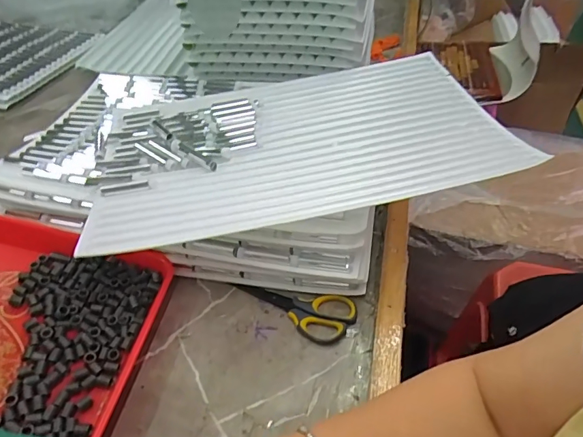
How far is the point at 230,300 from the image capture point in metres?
0.54

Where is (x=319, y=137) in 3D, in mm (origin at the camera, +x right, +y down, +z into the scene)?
(37, -108, 587)

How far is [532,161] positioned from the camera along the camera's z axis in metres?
0.47

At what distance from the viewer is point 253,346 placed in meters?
0.49

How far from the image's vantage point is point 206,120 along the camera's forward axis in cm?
60.3

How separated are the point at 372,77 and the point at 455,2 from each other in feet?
5.16

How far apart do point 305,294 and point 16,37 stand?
3.453 ft

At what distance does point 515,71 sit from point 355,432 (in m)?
1.29

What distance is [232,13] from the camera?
0.73 metres

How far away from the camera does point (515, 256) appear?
2.794ft

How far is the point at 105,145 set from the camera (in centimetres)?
60.2

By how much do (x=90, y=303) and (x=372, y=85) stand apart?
483mm

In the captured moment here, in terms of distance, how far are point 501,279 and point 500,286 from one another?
12 mm

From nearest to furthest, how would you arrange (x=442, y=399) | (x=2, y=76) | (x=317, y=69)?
(x=442, y=399) < (x=317, y=69) < (x=2, y=76)

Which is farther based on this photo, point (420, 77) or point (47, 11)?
point (47, 11)

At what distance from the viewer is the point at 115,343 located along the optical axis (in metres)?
0.48

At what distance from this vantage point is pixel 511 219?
0.90 metres

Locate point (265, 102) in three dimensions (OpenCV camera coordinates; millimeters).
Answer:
(-39, -172, 657)

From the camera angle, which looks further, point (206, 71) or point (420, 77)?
point (206, 71)

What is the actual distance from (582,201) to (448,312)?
370 millimetres

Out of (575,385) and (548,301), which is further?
(548,301)

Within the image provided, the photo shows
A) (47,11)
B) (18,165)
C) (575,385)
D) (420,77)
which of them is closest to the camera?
(575,385)

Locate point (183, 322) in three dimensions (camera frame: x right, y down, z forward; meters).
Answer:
(-0.127, 0.122, 0.523)
